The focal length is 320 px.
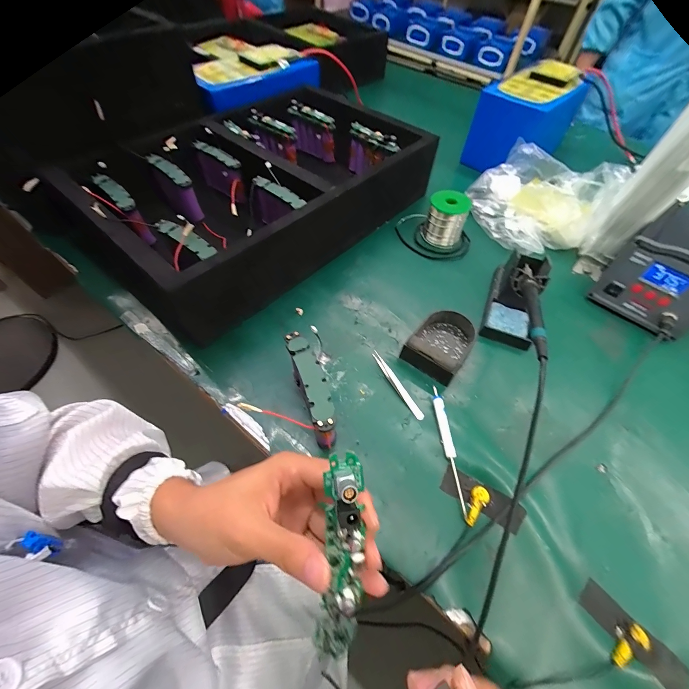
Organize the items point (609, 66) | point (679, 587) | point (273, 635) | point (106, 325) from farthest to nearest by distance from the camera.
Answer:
point (106, 325)
point (609, 66)
point (273, 635)
point (679, 587)

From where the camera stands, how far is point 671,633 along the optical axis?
0.277 meters

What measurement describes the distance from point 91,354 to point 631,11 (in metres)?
2.057

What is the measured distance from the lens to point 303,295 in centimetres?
47.9

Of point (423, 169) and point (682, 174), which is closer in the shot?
point (682, 174)

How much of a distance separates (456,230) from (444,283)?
10.9 cm

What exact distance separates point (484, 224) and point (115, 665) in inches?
28.77

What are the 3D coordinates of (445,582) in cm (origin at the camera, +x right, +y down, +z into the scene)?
(9.4, 22.0, 29.3)

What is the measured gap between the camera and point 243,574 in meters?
0.376

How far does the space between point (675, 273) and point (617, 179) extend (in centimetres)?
17.1

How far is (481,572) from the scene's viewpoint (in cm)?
29.5

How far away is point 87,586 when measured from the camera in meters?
0.229

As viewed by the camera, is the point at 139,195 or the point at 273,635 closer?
the point at 273,635

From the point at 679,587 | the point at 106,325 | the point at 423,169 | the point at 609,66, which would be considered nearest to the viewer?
the point at 679,587

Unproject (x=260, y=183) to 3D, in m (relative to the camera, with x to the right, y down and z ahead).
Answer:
(-0.133, -0.253, 0.500)

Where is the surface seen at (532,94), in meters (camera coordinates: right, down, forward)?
(0.381, -0.507, 0.643)

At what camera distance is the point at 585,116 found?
1.020 m

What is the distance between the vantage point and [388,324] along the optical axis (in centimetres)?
47.2

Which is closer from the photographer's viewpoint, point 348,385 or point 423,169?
point 348,385

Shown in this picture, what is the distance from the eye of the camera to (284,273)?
50.5cm

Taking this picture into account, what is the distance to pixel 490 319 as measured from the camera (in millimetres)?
463

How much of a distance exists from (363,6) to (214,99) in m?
1.420

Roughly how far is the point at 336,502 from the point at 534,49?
2.009 metres
